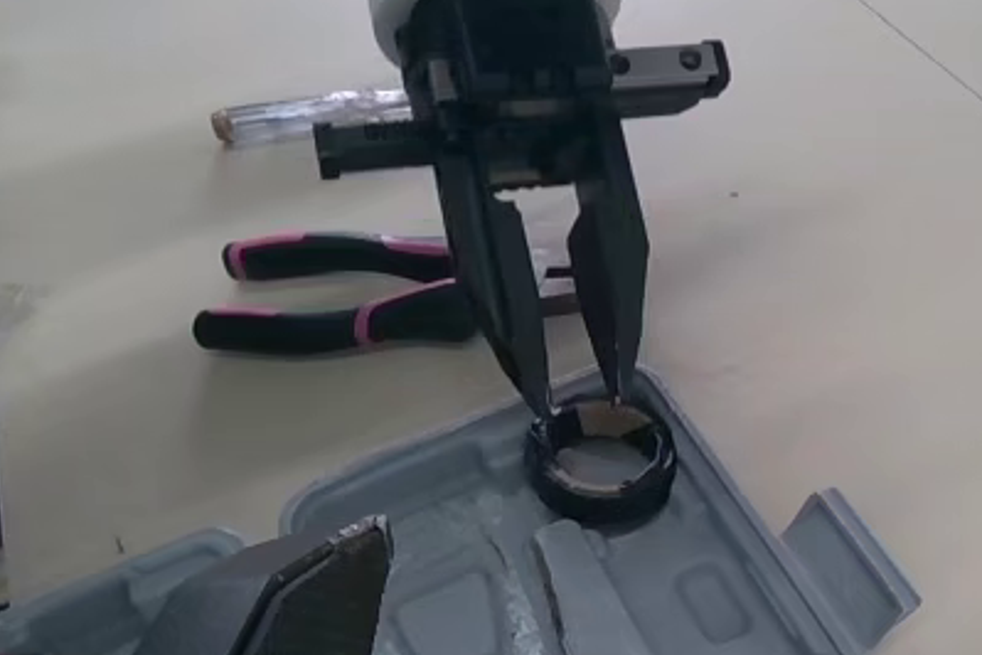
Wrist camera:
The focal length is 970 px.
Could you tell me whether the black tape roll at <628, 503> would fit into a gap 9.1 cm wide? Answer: yes
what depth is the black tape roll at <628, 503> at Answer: around 27.5 cm
